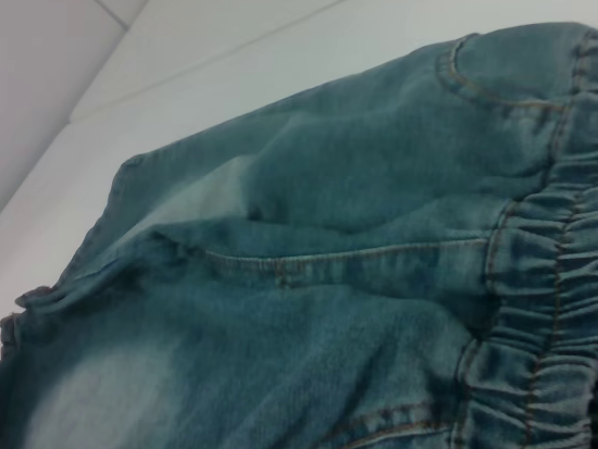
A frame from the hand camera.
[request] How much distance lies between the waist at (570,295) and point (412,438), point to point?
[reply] approx 7.0 cm
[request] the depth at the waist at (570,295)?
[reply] Close to 21.6 cm.
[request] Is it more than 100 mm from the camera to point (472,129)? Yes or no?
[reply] yes
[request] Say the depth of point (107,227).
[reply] Its depth is about 59.0 cm.
